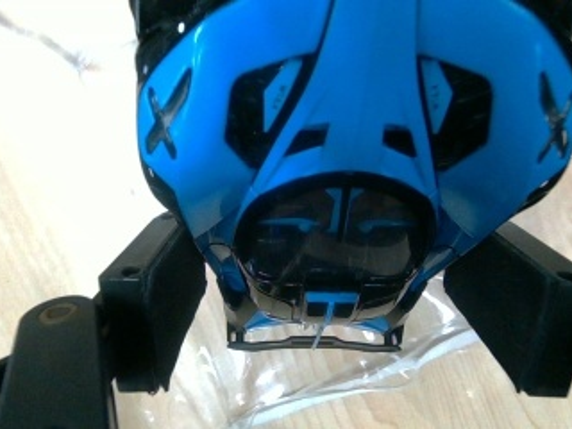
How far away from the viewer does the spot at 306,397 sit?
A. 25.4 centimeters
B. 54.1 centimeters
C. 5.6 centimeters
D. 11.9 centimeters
A
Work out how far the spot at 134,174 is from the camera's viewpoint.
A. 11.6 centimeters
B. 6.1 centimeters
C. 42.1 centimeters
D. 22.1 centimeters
D
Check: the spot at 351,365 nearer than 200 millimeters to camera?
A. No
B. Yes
A
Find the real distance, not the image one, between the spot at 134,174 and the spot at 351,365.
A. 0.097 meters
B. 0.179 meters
B
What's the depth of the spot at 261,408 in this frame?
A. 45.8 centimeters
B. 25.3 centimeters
B
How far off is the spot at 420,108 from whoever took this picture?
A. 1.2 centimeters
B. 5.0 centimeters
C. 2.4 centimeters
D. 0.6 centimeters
B
